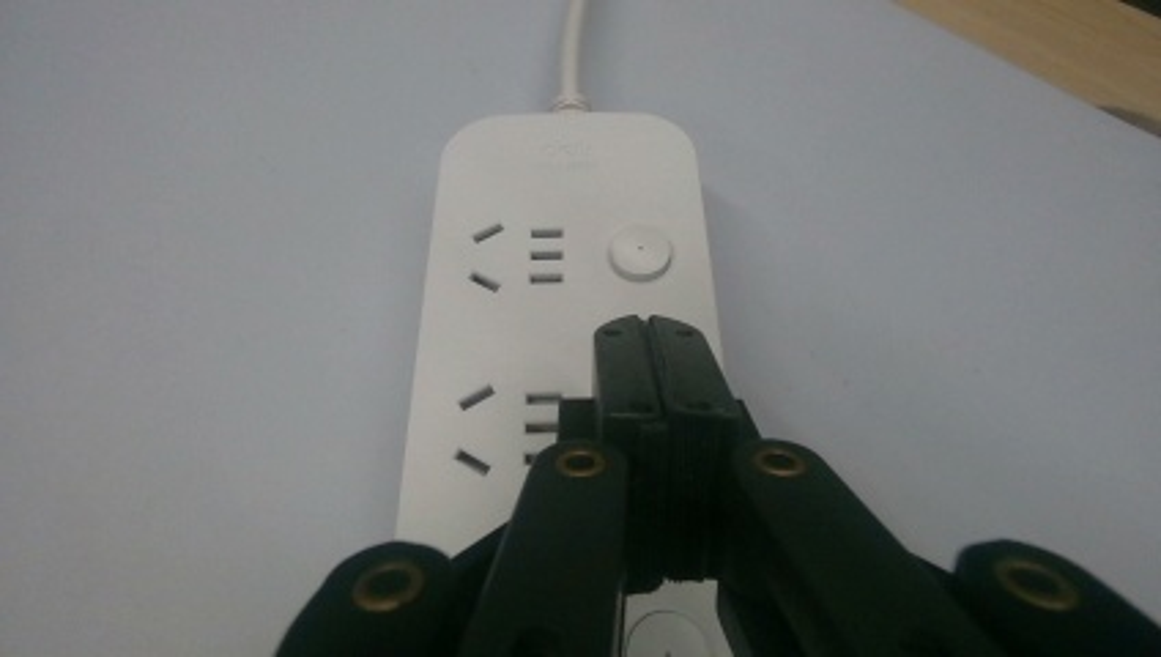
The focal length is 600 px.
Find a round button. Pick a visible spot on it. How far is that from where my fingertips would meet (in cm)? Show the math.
Where the fingertips would meet: pixel (626, 362), depth ≈ 11.2 cm
Round button: pixel (639, 247), depth ≈ 14.1 cm
Forward = object depth − fingertip depth = 14.1 − 11.2 = 2.9 cm
Right of the fingertips ≈ 0.5 cm
Down from the fingertips ≈ -2.5 cm
Straight-line distance = √(forward² + right² + down²) = √(2.9² + 0.5² + (-2.5)²) = 3.9 cm
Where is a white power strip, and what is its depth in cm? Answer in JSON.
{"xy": [570, 250], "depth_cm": 14.2}
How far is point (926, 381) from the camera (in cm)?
16.1
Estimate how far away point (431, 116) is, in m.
0.205
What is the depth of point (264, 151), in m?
0.199
